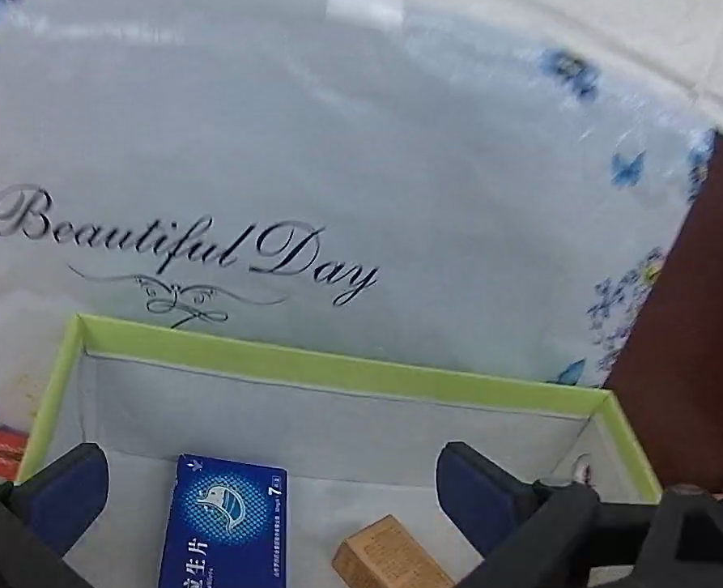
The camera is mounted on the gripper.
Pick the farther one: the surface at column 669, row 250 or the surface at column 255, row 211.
the surface at column 669, row 250
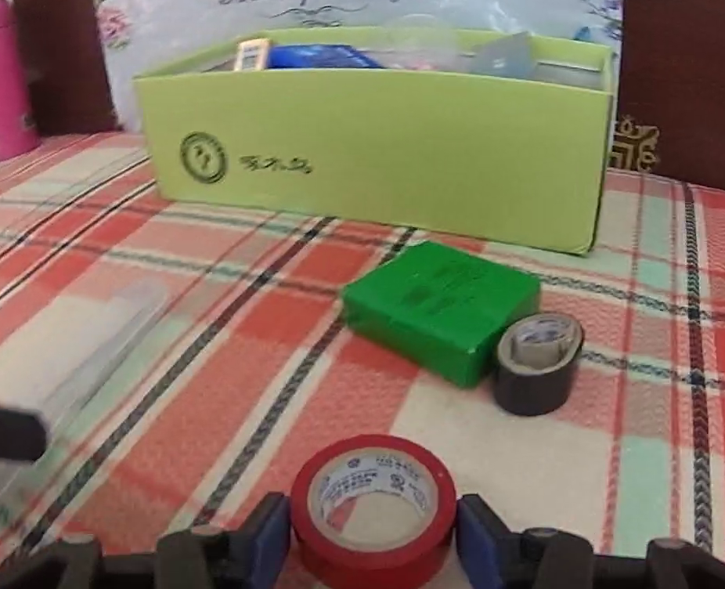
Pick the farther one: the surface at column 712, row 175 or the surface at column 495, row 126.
the surface at column 712, row 175
